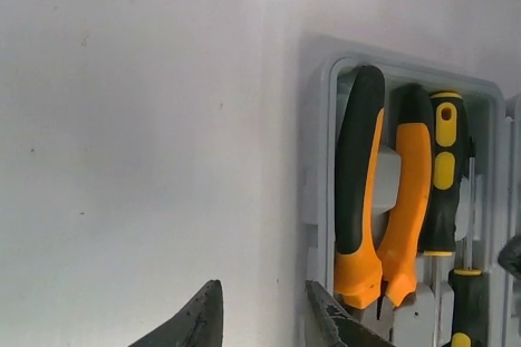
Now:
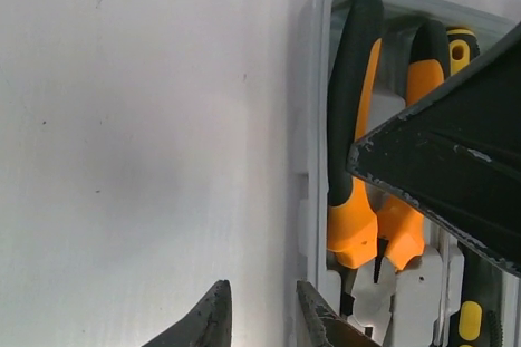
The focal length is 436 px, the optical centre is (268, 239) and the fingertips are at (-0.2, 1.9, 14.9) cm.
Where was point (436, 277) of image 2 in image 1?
[429, 312]
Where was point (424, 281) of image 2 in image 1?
[418, 316]
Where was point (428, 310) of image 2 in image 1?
[423, 342]
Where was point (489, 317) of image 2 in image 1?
[477, 346]
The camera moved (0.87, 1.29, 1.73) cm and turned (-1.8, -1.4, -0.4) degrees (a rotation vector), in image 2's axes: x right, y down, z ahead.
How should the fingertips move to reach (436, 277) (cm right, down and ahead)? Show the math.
Match in image 1: (429, 312)
Lens distortion: small
With the camera's turn undone = (429, 312) rotated by (1.8, 1.4, 0.4) degrees = (440, 300)
Parallax in y = 300 − 277 = 23 px
Pixels from centre = 300 − 239 = 61 px
Depth = (focal length × move down − pixels from centre × move ahead) ÷ parallax = (436 × 1.29 − 61 × 1.73) ÷ 23 = (562.44 − 105.53) ÷ 23 = 456.91 ÷ 23 = 19.9 cm
Right of the camera = (x − centre x) × depth ÷ focal length = (436 − 268) × 19.9 ÷ 436 = 7.7 cm
Down from the camera = (y − centre y) × depth ÷ focal length = (277 − 239) × 19.9 ÷ 436 = 1.7 cm
From the fingertips = (right, down, depth) − fingertips = (7.7, 1.7, 19.9) − (-0.2, 1.9, 14.9) = (7.9, -0.2, 5.0) cm
Would the fingertips close on that exact spot? no
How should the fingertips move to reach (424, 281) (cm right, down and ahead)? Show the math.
Match in image 1: (418, 316)
Lens distortion: small
With the camera's turn undone = (418, 316) rotated by (1.8, 1.4, 0.4) degrees = (429, 304)
Parallax in y = 304 − 281 = 23 px
Pixels from centre = 304 − 239 = 65 px
Depth = (focal length × move down − pixels from centre × move ahead) ÷ parallax = (436 × 1.29 − 65 × 1.73) ÷ 23 = (562.44 − 112.45) ÷ 23 = 449.99 ÷ 23 = 19.6 cm
Right of the camera = (x − centre x) × depth ÷ focal length = (424 − 268) × 19.6 ÷ 436 = 7.0 cm
Down from the camera = (y − centre y) × depth ÷ focal length = (281 − 239) × 19.6 ÷ 436 = 1.9 cm
From the fingertips = (right, down, depth) − fingertips = (7.0, 1.9, 19.6) − (-0.2, 1.9, 14.9) = (7.2, 0.0, 4.7) cm
Would the fingertips close on that exact spot? no
